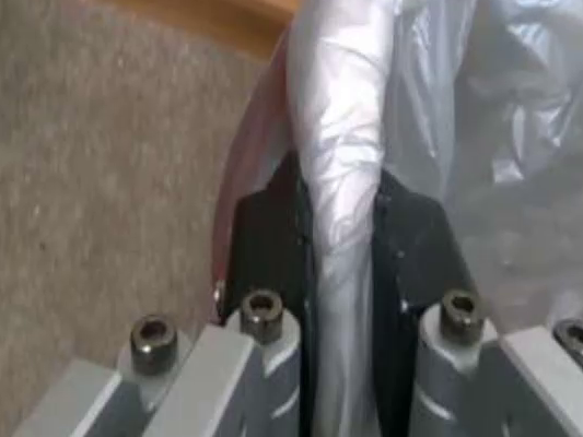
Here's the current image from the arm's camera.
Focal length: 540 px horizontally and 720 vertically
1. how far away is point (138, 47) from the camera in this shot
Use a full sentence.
The photo places point (138, 47) at a depth of 44.9 centimetres.
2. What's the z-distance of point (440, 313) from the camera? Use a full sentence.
The camera sees point (440, 313) at a depth of 9.2 centimetres.
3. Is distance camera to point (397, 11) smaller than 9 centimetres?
no
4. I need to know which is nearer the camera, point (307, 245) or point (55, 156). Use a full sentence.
Between point (307, 245) and point (55, 156), the one closer to the camera is point (307, 245).
